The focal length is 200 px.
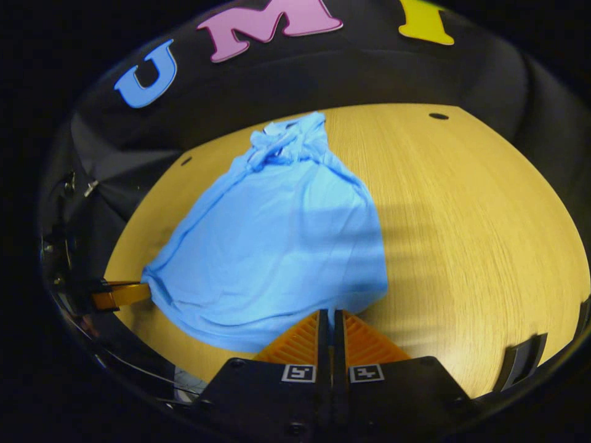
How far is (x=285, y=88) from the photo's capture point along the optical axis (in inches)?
18.23

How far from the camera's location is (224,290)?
219mm

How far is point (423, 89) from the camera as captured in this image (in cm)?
37.0

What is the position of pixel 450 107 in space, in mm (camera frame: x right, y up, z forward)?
(467, 430, 377)

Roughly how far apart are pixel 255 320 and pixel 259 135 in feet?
1.57

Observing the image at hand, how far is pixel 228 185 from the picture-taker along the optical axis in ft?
1.20

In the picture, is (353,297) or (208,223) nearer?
(353,297)

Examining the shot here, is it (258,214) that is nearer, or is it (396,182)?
(396,182)

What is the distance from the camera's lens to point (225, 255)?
0.841ft

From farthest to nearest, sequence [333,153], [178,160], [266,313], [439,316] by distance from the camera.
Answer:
[178,160] > [333,153] > [266,313] > [439,316]

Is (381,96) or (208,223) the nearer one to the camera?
(208,223)

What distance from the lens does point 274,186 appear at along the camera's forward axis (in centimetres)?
32.4

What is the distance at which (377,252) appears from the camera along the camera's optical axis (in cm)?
18.9

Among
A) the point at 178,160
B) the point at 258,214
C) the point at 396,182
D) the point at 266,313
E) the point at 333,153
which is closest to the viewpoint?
the point at 266,313

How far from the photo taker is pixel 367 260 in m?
0.19

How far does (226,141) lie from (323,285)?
2.110 ft

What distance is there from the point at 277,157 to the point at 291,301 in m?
0.30

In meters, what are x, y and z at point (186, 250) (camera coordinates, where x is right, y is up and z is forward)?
(-0.185, -0.052, 0.289)

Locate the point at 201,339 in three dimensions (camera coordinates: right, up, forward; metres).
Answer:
(-0.122, -0.156, 0.176)

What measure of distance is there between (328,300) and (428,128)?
1.440ft

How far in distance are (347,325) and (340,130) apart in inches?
17.47

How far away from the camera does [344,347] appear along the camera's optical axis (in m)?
0.08

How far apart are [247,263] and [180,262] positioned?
0.449 ft
